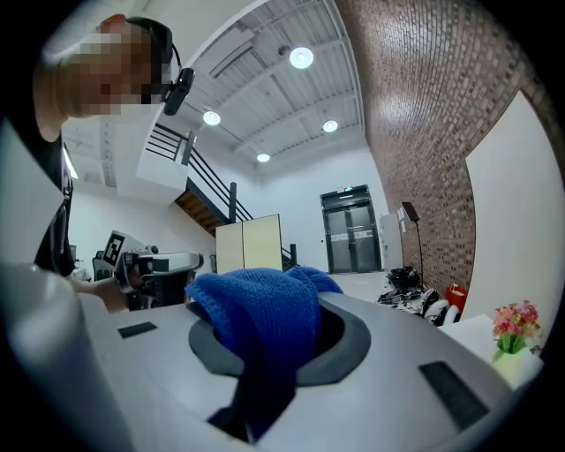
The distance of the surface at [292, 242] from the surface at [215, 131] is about 5.76 m.
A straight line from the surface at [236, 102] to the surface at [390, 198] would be 6.07 m long.
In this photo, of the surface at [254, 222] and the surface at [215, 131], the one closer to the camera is the surface at [254, 222].
